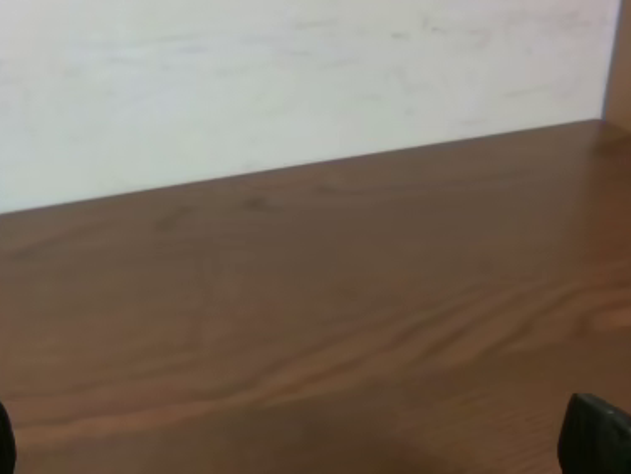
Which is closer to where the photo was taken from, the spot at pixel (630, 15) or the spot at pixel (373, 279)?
the spot at pixel (373, 279)

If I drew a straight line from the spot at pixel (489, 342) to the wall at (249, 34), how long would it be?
approximately 38.1 centimetres

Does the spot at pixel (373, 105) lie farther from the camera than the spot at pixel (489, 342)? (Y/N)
Y

